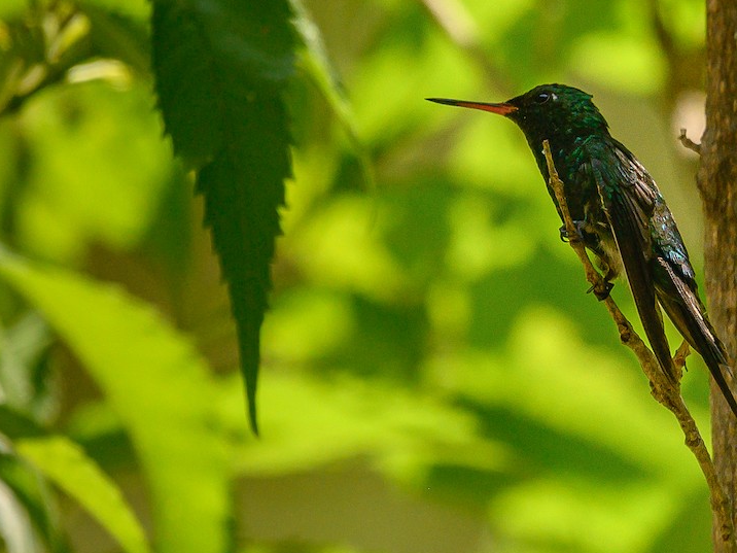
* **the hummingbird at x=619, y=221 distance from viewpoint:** 13.3 inches
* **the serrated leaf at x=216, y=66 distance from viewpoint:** 15.1 inches
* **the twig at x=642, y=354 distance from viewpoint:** 11.6 inches
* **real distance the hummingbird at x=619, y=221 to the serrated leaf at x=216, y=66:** 3.9 inches
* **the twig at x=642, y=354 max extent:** 2.8 inches
